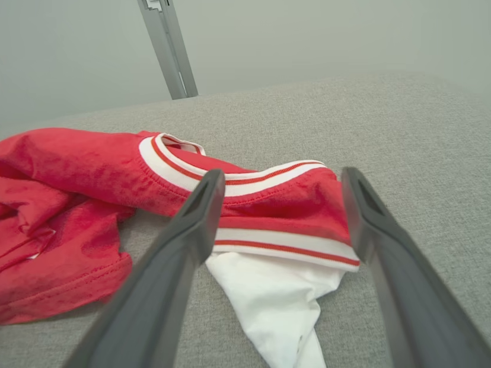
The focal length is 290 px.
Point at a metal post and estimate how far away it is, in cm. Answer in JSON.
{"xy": [160, 18], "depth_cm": 68.1}
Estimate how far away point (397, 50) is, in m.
0.764
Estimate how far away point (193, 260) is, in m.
0.078
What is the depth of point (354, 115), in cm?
35.4
